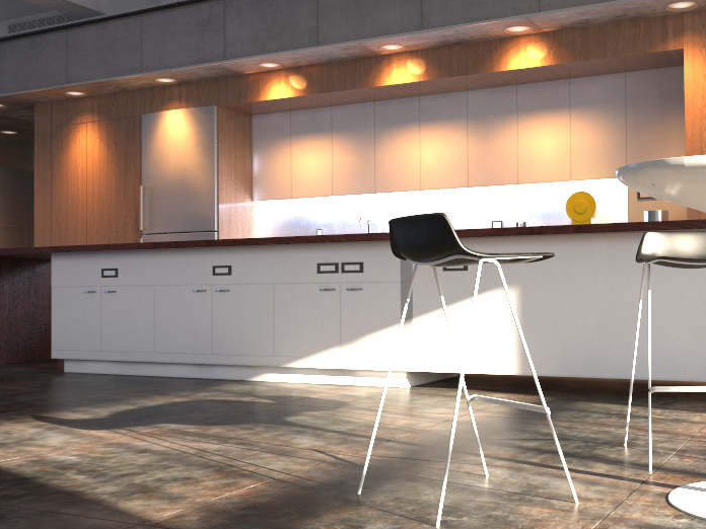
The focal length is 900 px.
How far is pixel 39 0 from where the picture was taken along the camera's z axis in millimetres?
8985

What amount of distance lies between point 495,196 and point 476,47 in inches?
56.6

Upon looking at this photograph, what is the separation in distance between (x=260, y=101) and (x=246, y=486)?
6367 mm

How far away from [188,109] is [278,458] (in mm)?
6346

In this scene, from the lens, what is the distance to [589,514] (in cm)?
240

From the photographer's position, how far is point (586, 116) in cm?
766

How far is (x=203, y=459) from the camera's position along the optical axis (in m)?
3.33

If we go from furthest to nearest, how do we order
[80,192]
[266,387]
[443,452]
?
[80,192] > [266,387] > [443,452]

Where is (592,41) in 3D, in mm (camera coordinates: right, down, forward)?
(1921, -1794, 7095)

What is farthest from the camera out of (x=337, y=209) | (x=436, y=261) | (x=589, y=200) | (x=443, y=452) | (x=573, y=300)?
(x=337, y=209)

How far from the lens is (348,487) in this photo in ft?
9.19

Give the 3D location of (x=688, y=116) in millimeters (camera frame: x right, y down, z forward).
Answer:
(2553, -1133, 6699)

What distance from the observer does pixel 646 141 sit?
7.40m

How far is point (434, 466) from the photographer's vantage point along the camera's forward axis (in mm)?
3098

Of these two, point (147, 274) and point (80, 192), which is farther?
point (80, 192)

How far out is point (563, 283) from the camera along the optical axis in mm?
5031

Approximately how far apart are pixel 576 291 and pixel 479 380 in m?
1.20

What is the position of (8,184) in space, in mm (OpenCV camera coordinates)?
(-4207, -976, 11297)

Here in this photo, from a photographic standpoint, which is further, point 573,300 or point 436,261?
point 573,300

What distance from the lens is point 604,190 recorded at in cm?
781

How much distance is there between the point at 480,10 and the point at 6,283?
183 inches

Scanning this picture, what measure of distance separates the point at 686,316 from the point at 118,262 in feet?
13.3

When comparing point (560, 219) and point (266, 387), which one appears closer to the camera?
point (266, 387)
